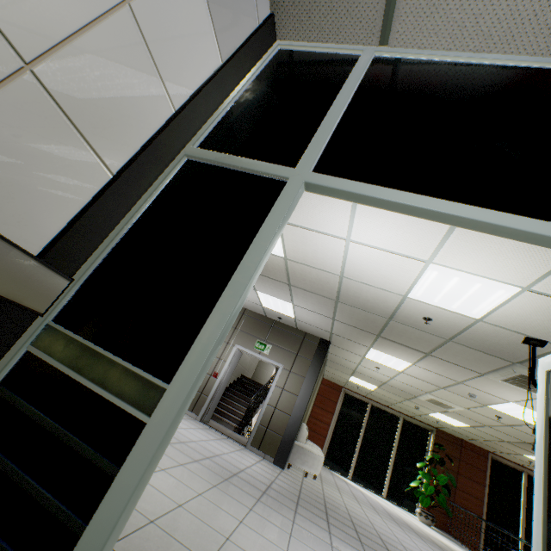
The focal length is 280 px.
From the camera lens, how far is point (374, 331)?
5.82m

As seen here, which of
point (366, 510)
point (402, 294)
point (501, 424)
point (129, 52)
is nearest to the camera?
point (129, 52)

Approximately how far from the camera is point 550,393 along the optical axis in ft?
5.05

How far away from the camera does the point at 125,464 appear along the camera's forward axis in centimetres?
82

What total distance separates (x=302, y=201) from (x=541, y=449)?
2.87m

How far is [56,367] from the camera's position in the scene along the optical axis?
3.32 feet

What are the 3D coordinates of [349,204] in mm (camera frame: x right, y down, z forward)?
(830, -801, 3105)

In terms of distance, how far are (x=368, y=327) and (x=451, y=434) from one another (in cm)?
960

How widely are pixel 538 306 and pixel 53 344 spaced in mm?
4429

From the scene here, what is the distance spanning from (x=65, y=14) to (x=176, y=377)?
1.26m

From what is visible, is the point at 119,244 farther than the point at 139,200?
No

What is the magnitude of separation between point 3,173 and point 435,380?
8.20 meters

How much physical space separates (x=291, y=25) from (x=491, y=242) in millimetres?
2596

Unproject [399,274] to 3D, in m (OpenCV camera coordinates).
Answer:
(1.71, -0.02, 3.79)

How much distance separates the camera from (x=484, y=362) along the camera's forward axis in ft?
16.1

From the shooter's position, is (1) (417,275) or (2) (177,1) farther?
(1) (417,275)

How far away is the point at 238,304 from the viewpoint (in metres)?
1.05

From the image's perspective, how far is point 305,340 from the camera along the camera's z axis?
25.9ft

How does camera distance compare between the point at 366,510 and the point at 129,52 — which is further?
the point at 366,510

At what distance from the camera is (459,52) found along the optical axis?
1676 millimetres

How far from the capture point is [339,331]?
6.78 meters

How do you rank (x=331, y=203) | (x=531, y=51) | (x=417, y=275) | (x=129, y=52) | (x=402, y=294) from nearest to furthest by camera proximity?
(x=129, y=52)
(x=531, y=51)
(x=331, y=203)
(x=417, y=275)
(x=402, y=294)

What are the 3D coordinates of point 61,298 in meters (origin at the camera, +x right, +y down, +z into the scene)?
(-0.88, 0.09, 1.14)
